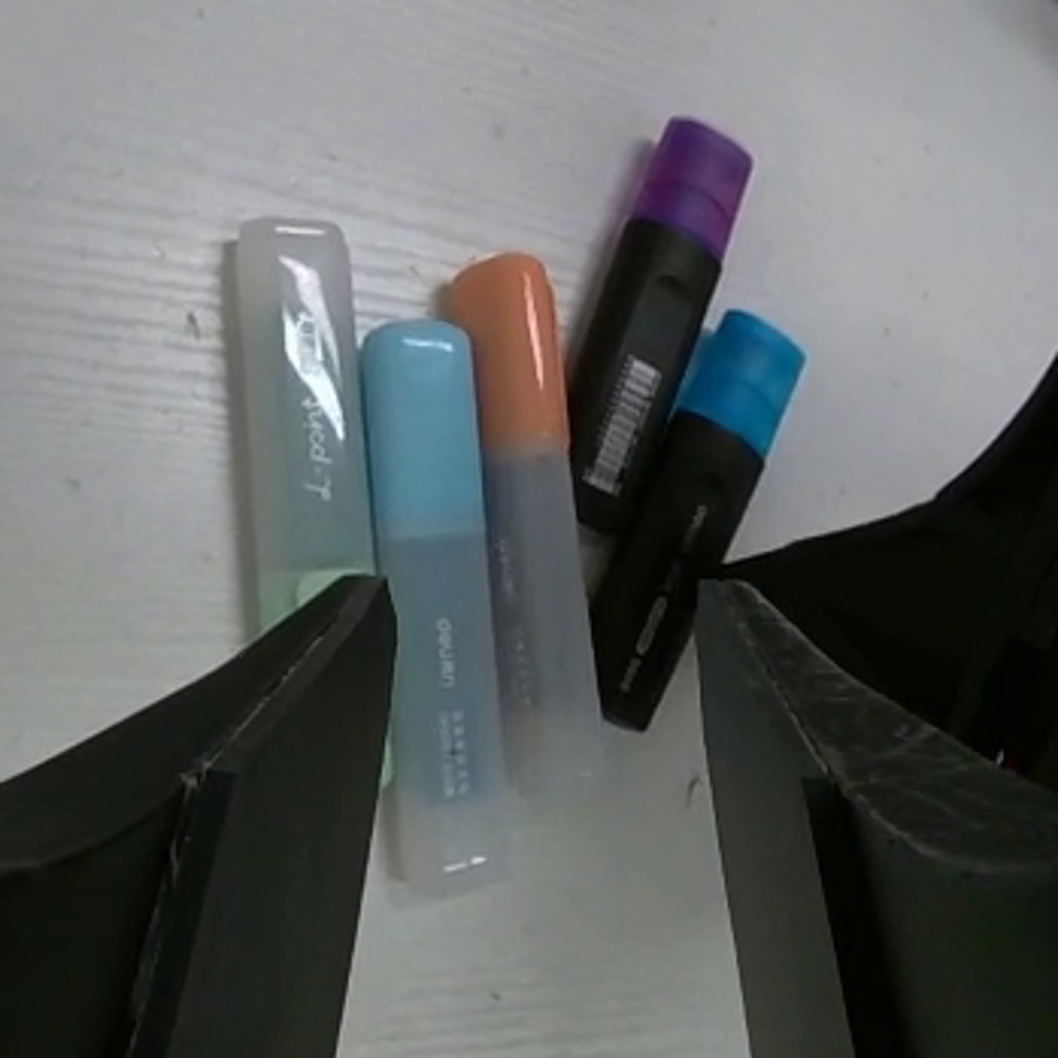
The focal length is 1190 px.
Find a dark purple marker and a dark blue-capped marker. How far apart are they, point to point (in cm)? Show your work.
Dark purple marker: pixel (662, 271), depth ≈ 28.4 cm
Dark blue-capped marker: pixel (723, 425), depth ≈ 28.5 cm
Offset in the image plane ≈ 4.0 cm
Depth offset = 28.5 - 28.4 = 0.1 cm
Total distance = √(offset in the image plane² + depth offset²) = √(4.0² + 0.1²) = 4.0 cm
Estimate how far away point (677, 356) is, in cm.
28.5
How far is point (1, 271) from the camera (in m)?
0.226
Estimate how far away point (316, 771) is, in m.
0.109
